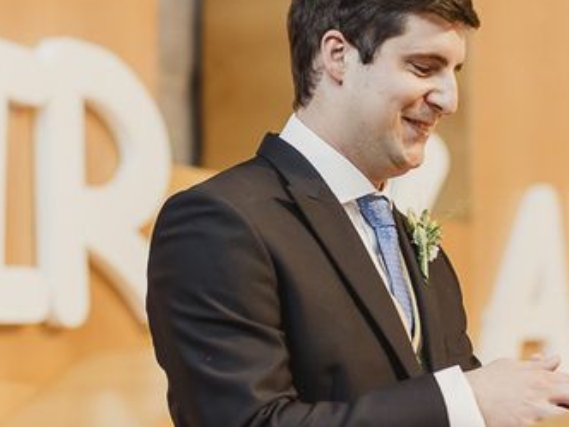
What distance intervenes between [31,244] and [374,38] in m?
3.64

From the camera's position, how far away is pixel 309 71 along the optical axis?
4960 mm

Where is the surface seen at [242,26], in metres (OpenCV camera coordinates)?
(-0.14, -0.60, 12.12)

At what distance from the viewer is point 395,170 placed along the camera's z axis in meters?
4.83

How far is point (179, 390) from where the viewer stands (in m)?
4.30

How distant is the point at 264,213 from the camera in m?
4.47

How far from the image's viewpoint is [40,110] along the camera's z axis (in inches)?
334

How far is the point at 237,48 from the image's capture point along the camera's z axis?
12094mm

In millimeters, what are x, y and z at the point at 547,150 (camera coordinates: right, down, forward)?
(846, -204, 12088)

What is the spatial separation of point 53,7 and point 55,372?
2.85 ft

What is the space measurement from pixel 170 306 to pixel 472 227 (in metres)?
7.10

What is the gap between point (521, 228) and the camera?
38.4ft

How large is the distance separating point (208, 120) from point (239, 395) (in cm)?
795

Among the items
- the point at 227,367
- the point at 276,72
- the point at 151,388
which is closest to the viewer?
the point at 227,367

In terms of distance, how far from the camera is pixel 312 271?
4.42 meters

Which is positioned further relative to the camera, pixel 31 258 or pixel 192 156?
pixel 192 156

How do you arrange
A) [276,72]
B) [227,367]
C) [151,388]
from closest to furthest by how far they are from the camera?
1. [227,367]
2. [151,388]
3. [276,72]

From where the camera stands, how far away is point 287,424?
13.3ft

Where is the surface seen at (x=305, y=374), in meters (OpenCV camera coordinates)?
(0.02, 0.19, 4.37)

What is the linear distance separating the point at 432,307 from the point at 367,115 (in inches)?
10.2

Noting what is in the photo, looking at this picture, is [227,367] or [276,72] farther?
[276,72]

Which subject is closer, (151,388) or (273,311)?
(273,311)

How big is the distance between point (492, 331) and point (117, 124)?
2664 millimetres
